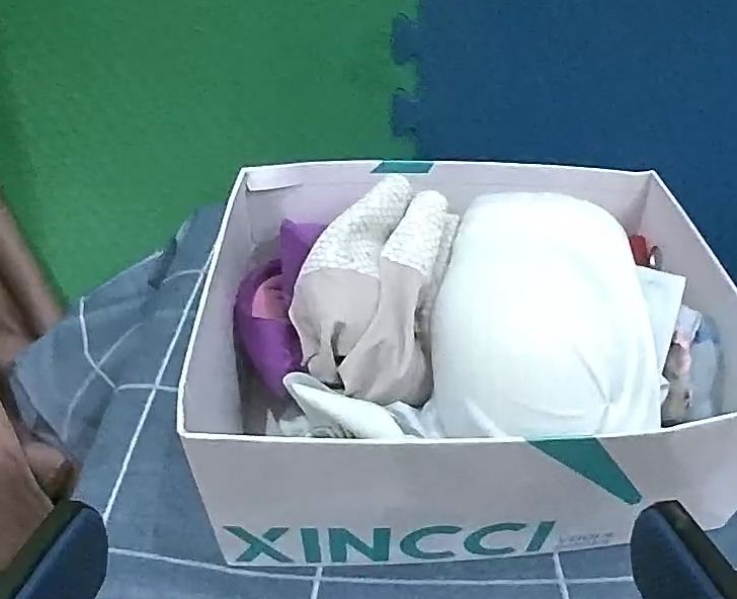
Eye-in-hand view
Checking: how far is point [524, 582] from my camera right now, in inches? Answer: The depth is 11.4in.
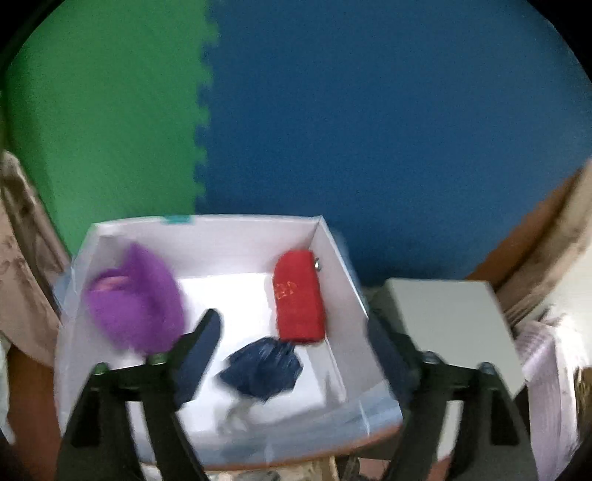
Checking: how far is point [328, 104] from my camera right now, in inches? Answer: The depth is 12.1in.
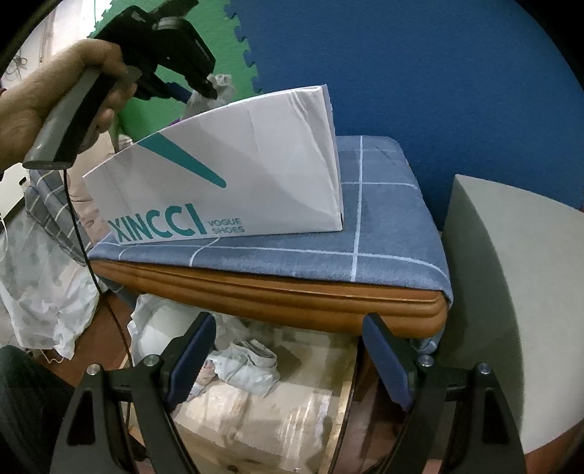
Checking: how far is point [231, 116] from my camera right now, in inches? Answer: The depth is 4.9in.
